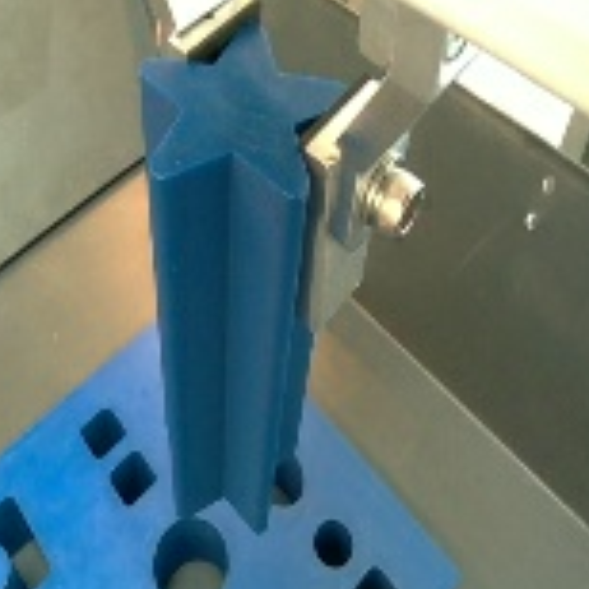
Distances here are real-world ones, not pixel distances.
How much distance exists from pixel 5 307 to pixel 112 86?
185 millimetres

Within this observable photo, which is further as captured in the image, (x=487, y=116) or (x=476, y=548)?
(x=476, y=548)

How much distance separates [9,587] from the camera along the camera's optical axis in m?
0.32

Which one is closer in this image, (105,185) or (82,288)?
(82,288)

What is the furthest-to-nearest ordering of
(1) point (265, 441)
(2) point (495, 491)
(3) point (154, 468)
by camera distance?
(2) point (495, 491)
(3) point (154, 468)
(1) point (265, 441)

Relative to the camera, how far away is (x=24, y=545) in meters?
0.37

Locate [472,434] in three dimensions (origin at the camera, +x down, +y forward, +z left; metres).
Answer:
(0.078, 0.445, -0.129)

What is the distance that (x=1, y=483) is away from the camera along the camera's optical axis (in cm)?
34.4

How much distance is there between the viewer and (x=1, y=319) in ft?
1.54

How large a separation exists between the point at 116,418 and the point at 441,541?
22.5 cm

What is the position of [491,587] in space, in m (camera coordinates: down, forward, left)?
(0.143, 0.387, -0.127)

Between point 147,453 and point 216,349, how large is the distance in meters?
0.24

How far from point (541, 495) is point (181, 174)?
0.39 metres

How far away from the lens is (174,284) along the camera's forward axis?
0.397 ft

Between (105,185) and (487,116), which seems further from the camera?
(105,185)

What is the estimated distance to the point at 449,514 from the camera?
0.41 metres

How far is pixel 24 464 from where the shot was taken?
0.35m

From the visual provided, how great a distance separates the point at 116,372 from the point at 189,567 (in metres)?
0.11

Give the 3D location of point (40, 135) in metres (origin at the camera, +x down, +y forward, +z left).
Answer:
(-0.104, 0.513, 0.223)

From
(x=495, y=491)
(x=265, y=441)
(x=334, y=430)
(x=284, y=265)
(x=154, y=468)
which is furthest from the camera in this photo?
(x=495, y=491)

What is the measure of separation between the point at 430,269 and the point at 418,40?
351mm

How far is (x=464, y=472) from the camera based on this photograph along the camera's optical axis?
0.43 meters

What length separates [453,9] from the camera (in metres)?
0.08
